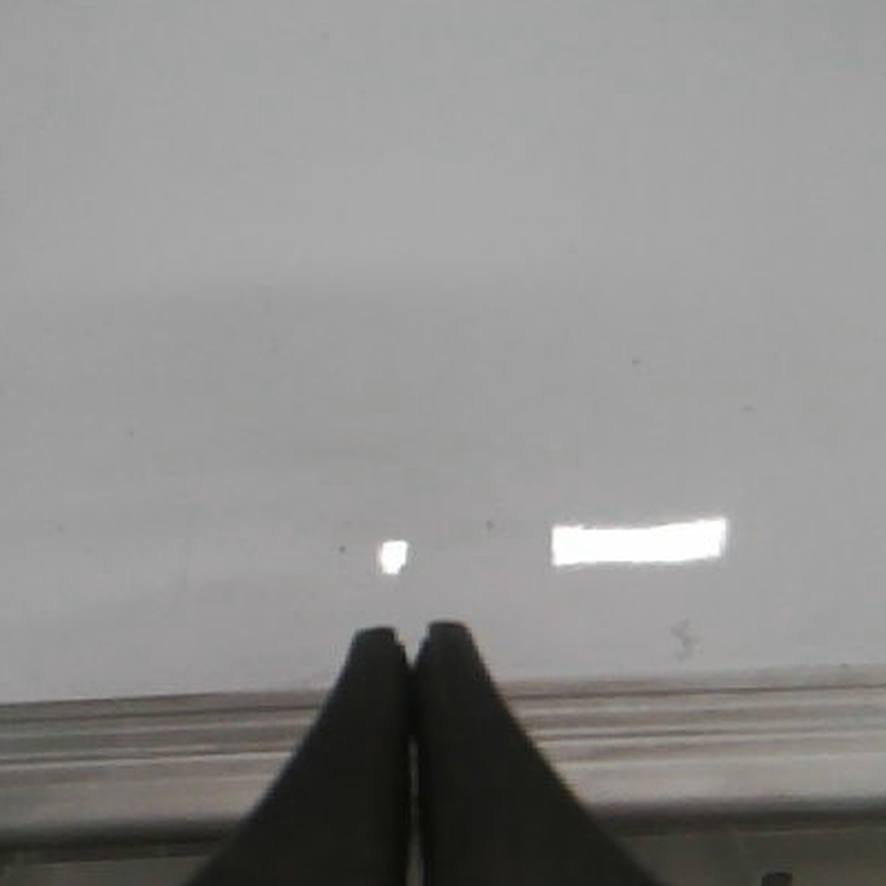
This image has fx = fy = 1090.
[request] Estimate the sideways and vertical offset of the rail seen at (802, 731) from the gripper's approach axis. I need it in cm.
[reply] right 5.7 cm; down 3.0 cm
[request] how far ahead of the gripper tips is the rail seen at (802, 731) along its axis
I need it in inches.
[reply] roughly 1.4 in
